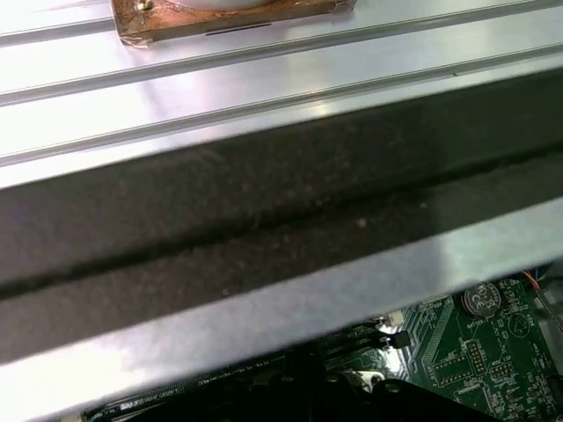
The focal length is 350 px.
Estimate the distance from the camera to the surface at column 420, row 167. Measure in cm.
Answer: About 3.2 centimeters
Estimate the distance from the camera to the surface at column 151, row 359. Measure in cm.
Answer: About 2.7 centimeters
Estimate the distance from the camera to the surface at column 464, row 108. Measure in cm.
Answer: About 3.3 centimeters
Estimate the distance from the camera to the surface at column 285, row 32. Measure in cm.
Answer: About 23.1 centimeters
